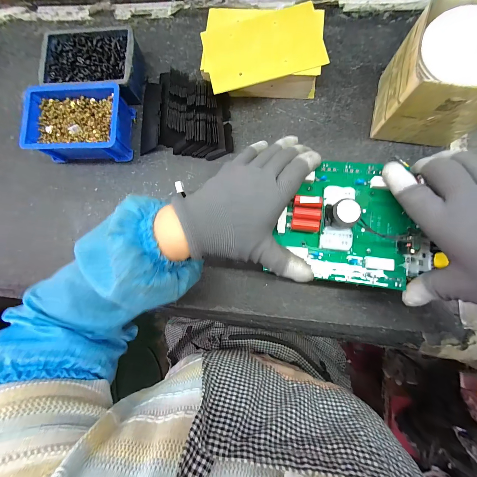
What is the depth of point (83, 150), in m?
0.33
